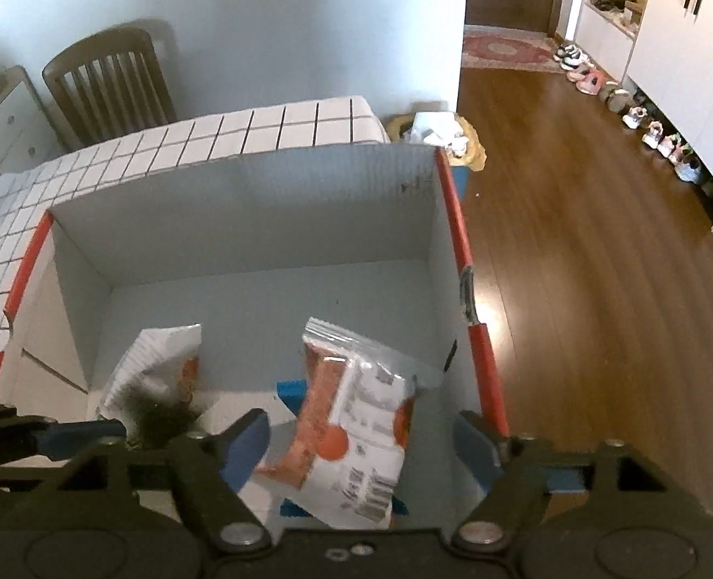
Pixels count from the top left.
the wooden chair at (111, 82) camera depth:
35.7 inches.
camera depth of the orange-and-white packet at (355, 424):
7.1 inches.
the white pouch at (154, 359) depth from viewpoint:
8.7 inches.
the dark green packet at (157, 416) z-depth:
8.7 inches.
